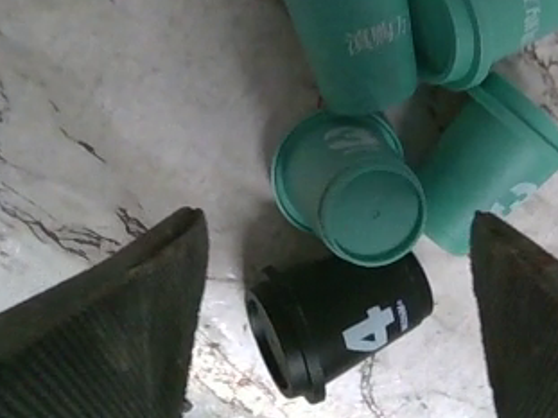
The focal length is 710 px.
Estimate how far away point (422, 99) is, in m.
0.199
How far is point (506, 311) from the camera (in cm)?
11.4
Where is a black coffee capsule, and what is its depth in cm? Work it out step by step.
Pixel: (322, 316)
Opposite edges: (302, 266), (372, 355)
Size in pixels = √((372 − 302)² + (355 − 266)²) = 113 px
Actual size ≈ 2.8 cm
Depth = focal length × actual size / size in pixels = 710 × 2.8 / 113 = 17.6 cm
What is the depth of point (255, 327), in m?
0.191
